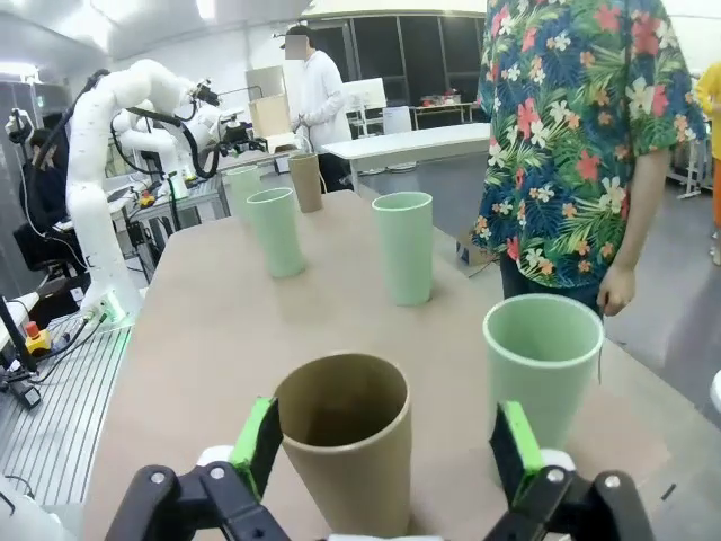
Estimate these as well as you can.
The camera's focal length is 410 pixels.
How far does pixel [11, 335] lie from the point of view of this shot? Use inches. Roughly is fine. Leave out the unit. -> 24
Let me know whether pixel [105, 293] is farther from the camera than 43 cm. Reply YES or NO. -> YES
